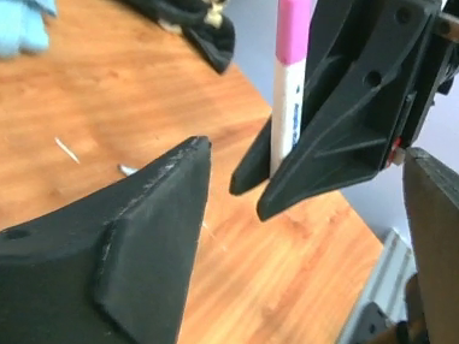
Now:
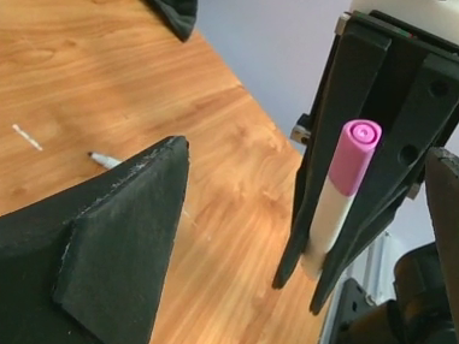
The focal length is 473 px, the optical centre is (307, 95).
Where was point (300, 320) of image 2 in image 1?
[311, 335]
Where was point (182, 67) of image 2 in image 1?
[217, 97]
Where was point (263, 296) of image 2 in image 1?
[274, 308]
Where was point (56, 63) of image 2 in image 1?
[98, 90]
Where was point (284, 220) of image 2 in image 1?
[306, 240]
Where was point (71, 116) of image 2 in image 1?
[107, 134]
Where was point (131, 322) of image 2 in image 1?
on the gripper
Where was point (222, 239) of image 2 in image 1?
[238, 252]
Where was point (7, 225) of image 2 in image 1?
on the gripper
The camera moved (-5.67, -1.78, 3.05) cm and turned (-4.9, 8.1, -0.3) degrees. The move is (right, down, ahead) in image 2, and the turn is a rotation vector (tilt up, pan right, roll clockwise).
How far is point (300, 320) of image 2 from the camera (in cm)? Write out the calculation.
Same point in image 1: (311, 335)
Lens distortion: small
Without the rotation = (311, 335) rotated by (4.9, -8.1, 0.3) degrees = (244, 288)
Shift in x = 244 - 300 = -56 px
Pixels from centre = 244 - 307 = -63 px
Depth = (focal length * move right - pixels from centre * move ahead) / shift = (473 * (-5.67) - (-63) * 3.05) / (-56) = (-2681.91 - (-192.15)) / (-56) = -2489.76 / (-56) = 44.5 cm
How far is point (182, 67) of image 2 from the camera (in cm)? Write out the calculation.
Same point in image 1: (217, 97)
Lens distortion: small
Without the rotation = (217, 97) rotated by (4.9, -8.1, 0.3) degrees = (145, 55)
Shift in x = 145 - 182 = -37 px
Pixels from centre = 145 - 307 = -162 px
Depth = (focal length * move right - pixels from centre * move ahead) / shift = (473 * (-5.67) - (-162) * 3.05) / (-37) = (-2681.91 - (-494.1)) / (-37) = -2187.81 / (-37) = 59.1 cm
